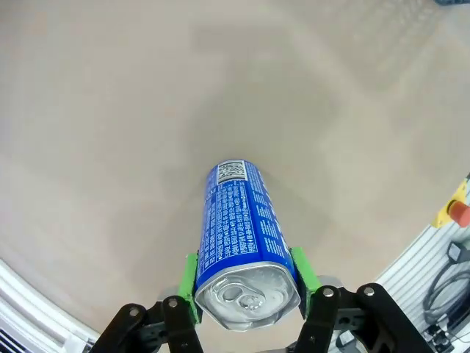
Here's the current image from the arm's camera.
Relative to the camera, the can sits at a depth of 10.8 cm.
The estimated width of the can is 4.3 cm.
